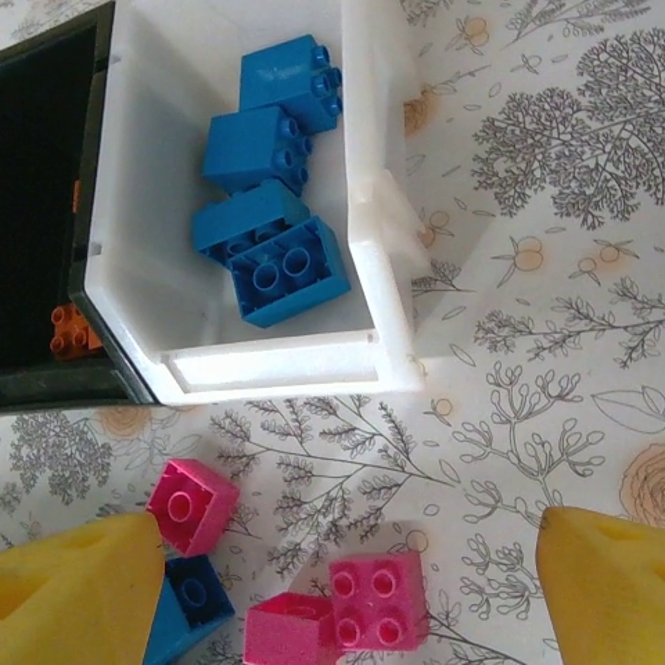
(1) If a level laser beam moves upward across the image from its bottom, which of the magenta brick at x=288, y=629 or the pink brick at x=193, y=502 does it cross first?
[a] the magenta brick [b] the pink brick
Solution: a
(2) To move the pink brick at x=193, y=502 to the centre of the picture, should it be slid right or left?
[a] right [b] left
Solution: a
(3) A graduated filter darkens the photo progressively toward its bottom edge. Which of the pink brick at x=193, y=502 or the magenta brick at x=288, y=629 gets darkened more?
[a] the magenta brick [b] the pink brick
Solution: a
